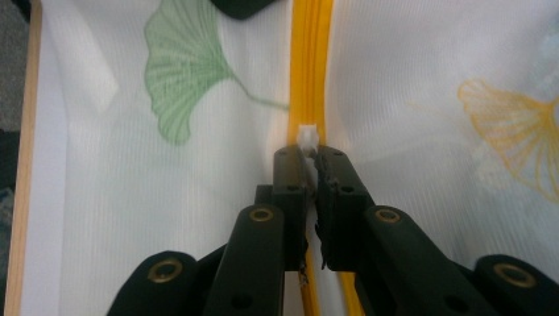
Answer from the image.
closest to lens, the surface at (x=318, y=302) or the surface at (x=438, y=208): surface at (x=318, y=302)
the surface at (x=463, y=199)-the yellow zipper located at (x=310, y=59) closer to camera: yellow zipper located at (x=310, y=59)
straight-line distance the surface at (x=318, y=302) to the yellow zipper located at (x=310, y=59) (cm): 9
Euclidean the surface at (x=438, y=208)–the surface at (x=430, y=105) (cm): 5
